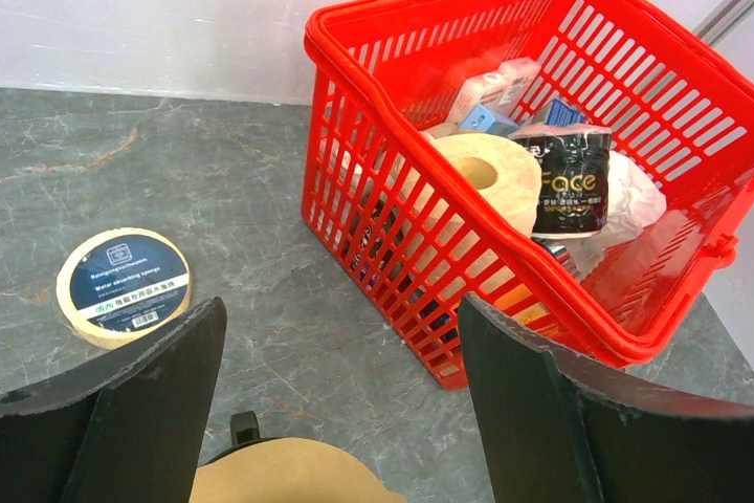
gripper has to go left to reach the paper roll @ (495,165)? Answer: No
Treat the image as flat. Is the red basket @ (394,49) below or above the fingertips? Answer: Above
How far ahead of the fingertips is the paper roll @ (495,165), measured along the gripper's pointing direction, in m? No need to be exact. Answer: 0.21 m
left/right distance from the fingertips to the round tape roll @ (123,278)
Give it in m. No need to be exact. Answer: 0.19 m to the left
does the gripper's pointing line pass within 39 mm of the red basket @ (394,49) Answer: No
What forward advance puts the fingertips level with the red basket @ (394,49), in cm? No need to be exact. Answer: 32 cm
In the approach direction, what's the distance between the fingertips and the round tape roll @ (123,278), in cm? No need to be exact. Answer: 15 cm
